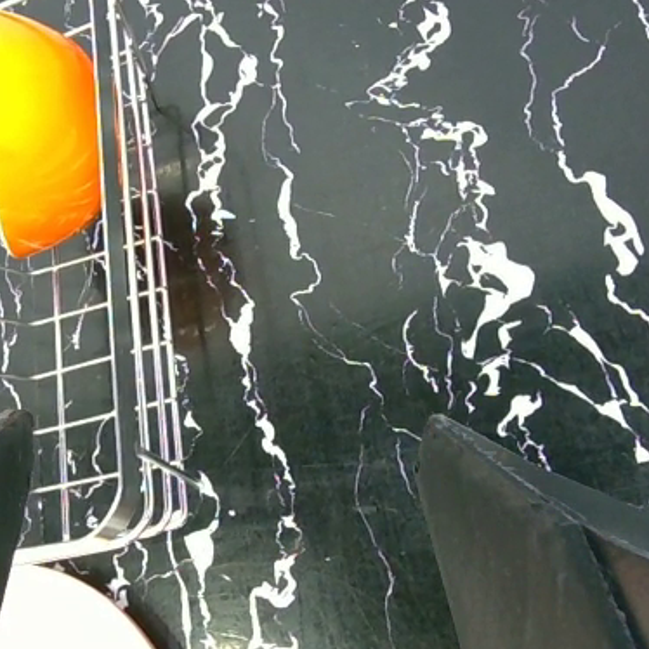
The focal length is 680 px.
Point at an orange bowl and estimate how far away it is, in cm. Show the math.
Position in the image: (32, 75)
Opposite edges: (28, 19), (47, 248)
Size in the image = sqrt((47 - 28)^2 + (248 - 19)^2) = 230 px
Physical size: about 10.0 cm
Depth = focal length * physical size / size in the image = 680 * 10.0 / 230 = 29.6 cm
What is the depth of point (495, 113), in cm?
33.4
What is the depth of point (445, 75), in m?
0.351
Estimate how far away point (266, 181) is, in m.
0.372
